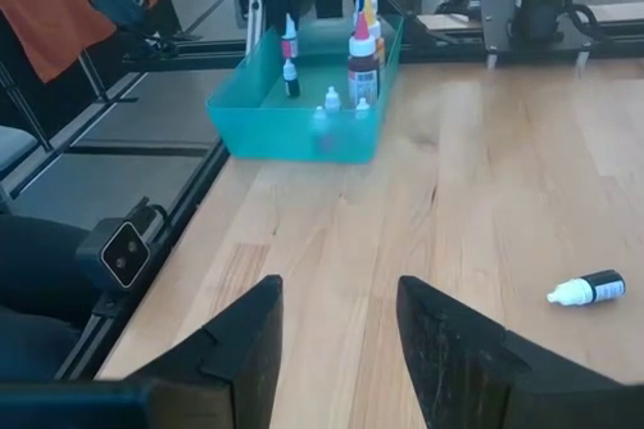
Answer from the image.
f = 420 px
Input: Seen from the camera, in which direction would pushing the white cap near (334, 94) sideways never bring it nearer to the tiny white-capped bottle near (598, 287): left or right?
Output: left
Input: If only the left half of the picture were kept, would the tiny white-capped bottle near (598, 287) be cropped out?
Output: yes
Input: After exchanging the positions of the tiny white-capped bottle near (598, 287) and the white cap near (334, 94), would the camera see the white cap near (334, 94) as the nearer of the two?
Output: yes
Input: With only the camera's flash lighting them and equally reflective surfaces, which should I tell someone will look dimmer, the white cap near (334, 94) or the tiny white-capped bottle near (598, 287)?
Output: the white cap
